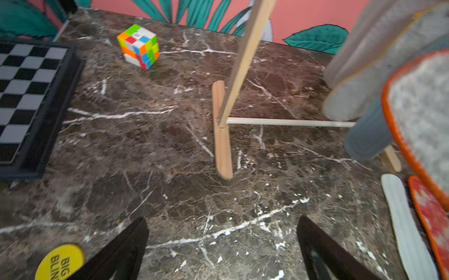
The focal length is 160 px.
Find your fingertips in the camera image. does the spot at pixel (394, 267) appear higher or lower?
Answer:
The spot at pixel (394, 267) is lower in the camera image.
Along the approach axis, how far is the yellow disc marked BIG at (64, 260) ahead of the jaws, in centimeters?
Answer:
That'd be 5.4 cm.
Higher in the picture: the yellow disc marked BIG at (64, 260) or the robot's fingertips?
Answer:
The robot's fingertips are higher in the picture.
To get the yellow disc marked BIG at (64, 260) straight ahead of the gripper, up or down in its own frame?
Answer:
The gripper should go down.
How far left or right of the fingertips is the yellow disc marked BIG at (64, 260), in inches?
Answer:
Just about 8.1 in to the left.
